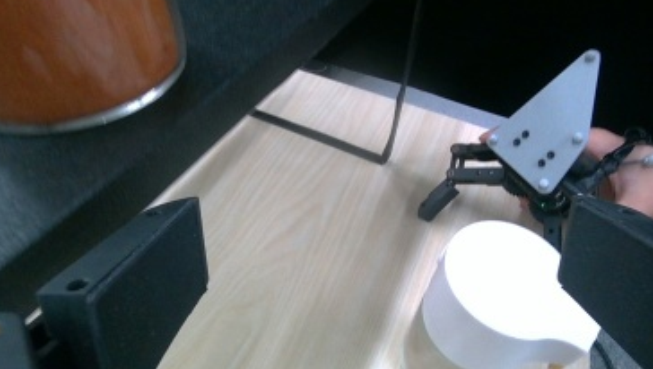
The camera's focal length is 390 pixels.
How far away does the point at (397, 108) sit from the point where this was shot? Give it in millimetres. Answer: About 351mm from the camera.
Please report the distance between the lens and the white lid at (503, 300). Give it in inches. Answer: It's 5.9in away.
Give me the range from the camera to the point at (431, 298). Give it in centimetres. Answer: It's 17.7cm away.
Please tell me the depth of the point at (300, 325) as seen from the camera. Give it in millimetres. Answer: The depth is 273mm.
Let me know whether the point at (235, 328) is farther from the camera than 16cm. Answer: Yes
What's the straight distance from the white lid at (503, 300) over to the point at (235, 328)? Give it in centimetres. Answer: 18.5cm or so.
